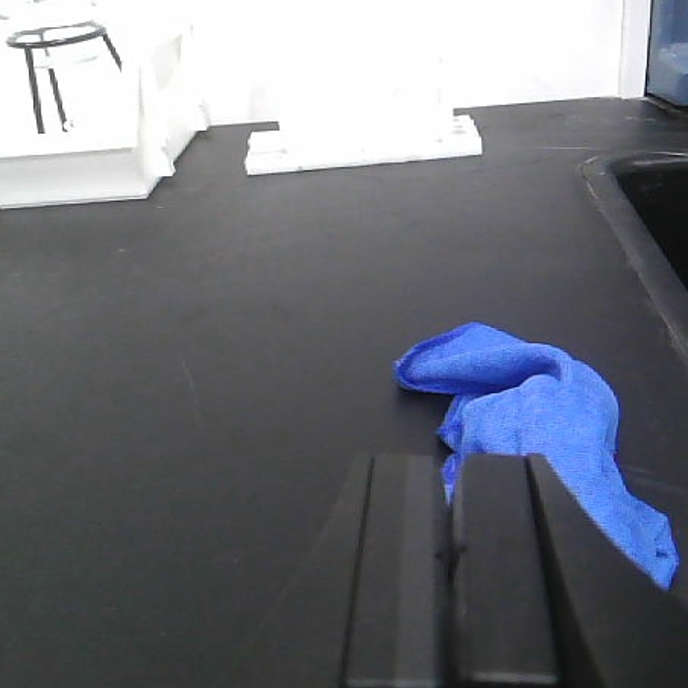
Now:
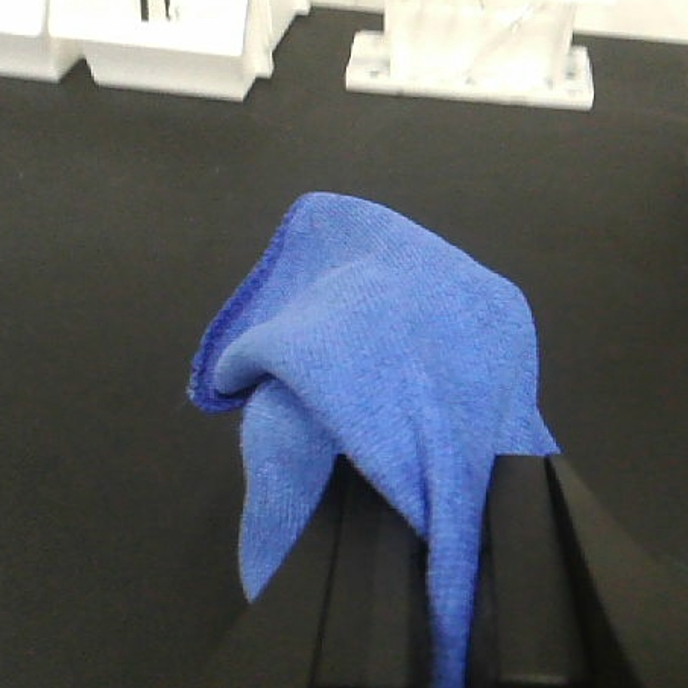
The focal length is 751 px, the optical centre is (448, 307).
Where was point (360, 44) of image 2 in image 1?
[258, 140]
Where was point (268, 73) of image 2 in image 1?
[169, 174]
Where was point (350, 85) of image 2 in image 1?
[250, 171]
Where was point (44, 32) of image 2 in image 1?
out of view
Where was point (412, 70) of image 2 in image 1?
[309, 150]
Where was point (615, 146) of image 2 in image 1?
[509, 175]
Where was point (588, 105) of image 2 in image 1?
[478, 151]
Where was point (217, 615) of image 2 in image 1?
[137, 608]
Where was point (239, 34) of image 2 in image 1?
[132, 128]
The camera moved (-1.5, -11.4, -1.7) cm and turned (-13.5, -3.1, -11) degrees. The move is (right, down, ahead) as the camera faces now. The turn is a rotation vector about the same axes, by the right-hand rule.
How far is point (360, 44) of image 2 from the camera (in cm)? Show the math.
Same point in image 1: (258, 140)
Lens distortion: small
With the camera's turn undone = (258, 140) rotated by (13.5, 3.1, 11) degrees = (341, -89)
Disparity in y = -89 - 44 = -133 px
Pixels from centre = -89 - 307 = -396 px
Depth = (focal length * move down - pixels from centre * move ahead) / disparity = (751 * (-11.4) - (-396) * (-1.7)) / (-133) = (-8561.4 - 673.2) / (-133) = -9234.6 / (-133) = 69.4 cm
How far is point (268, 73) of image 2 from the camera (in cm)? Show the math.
Same point in image 1: (169, 174)
Lens distortion: small
With the camera's turn undone = (169, 174) rotated by (13.5, 3.1, 11) degrees = (243, -67)
Disparity in y = -67 - 73 = -140 px
Pixels from centre = -67 - 307 = -374 px
Depth = (focal length * move down - pixels from centre * move ahead) / disparity = (751 * (-11.4) - (-374) * (-1.7)) / (-140) = (-8561.4 - 635.8) / (-140) = -9197.2 / (-140) = 65.7 cm
